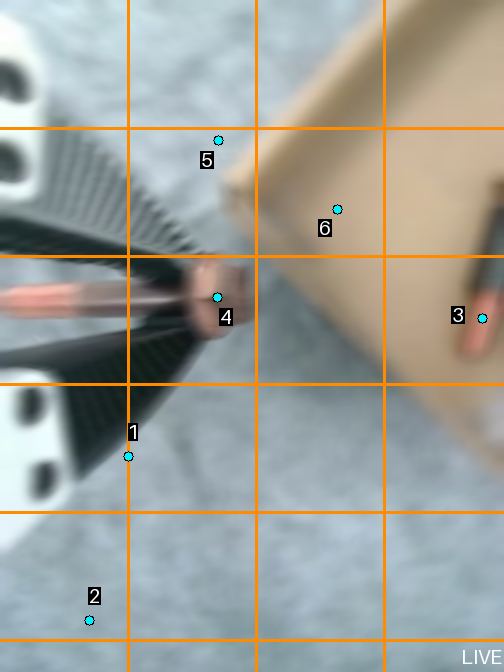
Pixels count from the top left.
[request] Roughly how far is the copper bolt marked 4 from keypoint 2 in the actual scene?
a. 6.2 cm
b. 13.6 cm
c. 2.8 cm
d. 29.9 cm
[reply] b
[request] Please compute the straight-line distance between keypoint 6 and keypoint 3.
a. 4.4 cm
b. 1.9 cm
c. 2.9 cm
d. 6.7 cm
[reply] d
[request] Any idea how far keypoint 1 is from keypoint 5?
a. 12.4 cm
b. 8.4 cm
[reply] a
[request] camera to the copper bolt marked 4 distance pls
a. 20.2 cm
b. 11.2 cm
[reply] b
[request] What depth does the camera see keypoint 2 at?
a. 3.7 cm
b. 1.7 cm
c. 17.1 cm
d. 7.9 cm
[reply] c
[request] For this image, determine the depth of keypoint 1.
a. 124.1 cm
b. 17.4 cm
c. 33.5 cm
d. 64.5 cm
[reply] b
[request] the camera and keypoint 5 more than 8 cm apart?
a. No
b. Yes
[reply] b
